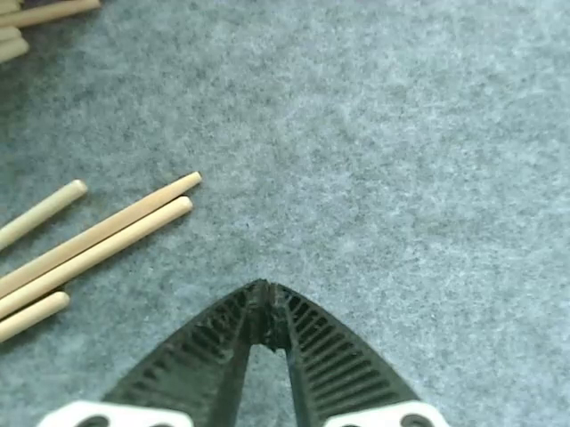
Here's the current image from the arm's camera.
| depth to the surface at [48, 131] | 14.8 cm. |
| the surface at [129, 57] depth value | 15.3 cm. |
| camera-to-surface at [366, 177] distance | 14.4 cm. |
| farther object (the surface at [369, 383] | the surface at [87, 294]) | The surface at [87, 294]. |
